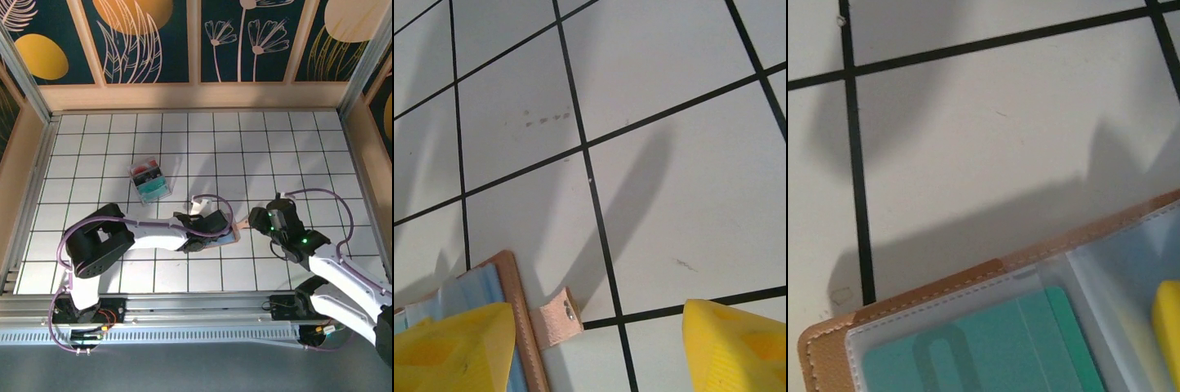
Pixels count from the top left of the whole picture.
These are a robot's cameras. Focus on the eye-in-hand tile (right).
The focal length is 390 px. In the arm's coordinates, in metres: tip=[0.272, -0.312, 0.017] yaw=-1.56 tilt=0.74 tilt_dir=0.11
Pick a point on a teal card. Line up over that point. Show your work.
Teal card: at (978, 357)
Where the gripper would land: (963, 299)
Error right in the picture ≈ 0.003 m
Error up in the picture ≈ -0.013 m
Picture right, in the arm's axes = (cos(yaw), sin(yaw)) = (cos(-1.56), sin(-1.56)) = (0.011, -1.000)
Picture up, in the arm's axes = (-sin(yaw), cos(yaw)) = (1.000, 0.011)
Move = error right * picture right + error up * picture up = 0.003 * (0.011, -1.000) + (-0.013) * (1.000, 0.011) = (-0.013, -0.003) m
New position = tip + move = (0.272, -0.312) + (-0.013, -0.003) = (0.259, -0.315) m
Length of the move = sqrt((-0.013)^2 + (-0.003)^2) = 0.013 m
Lined up before moving (within 0.02 m)? 0.013 < 0.02, so yes
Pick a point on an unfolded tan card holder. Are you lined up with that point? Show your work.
Unfolded tan card holder: at (823, 348)
Where the gripper would land: (963, 299)
Error right in the picture ≈ -0.039 m
Error up in the picture ≈ -0.014 m
Picture right, in the arm's axes = (cos(yaw), sin(yaw)) = (cos(-1.56), sin(-1.56)) = (0.011, -1.000)
Picture up, in the arm's axes = (-sin(yaw), cos(yaw)) = (1.000, 0.011)
Move = error right * picture right + error up * picture up = -0.039 * (0.011, -1.000) + (-0.014) * (1.000, 0.011) = (-0.014, 0.039) m
New position = tip + move = (0.272, -0.312) + (-0.014, 0.039) = (0.258, -0.273) m
Length of the move = sqrt((-0.014)^2 + 0.039^2) = 0.041 m
Lined up (within 0.02 m)? 0.041 >= 0.02, so no
